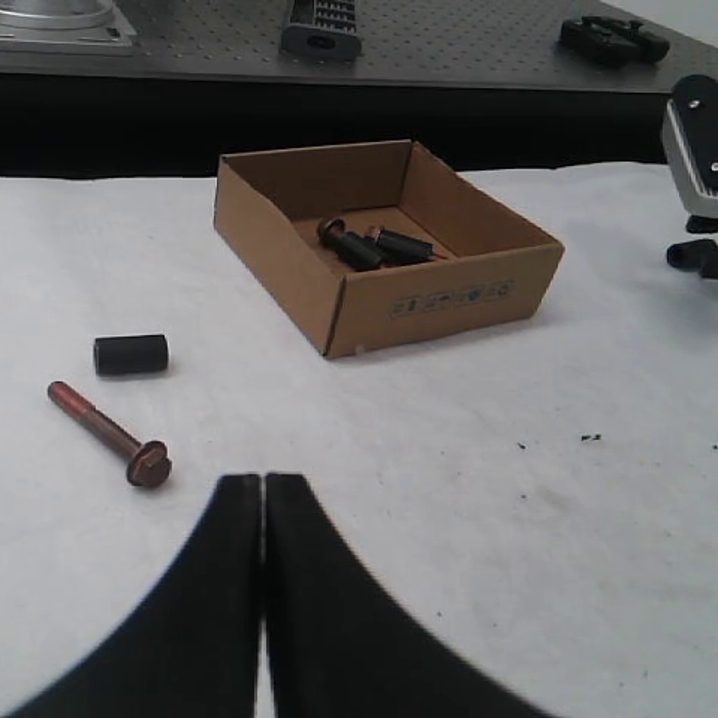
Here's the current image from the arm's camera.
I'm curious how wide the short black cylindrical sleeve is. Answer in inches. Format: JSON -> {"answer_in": 0.7}
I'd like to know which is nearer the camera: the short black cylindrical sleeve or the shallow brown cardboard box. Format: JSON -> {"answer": "short black cylindrical sleeve"}
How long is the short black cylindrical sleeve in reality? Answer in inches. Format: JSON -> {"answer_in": 1.4}
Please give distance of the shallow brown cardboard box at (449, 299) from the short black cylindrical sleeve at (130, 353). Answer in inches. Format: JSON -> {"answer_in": 6.8}
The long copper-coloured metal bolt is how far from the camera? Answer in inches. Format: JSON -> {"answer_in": 11.9}
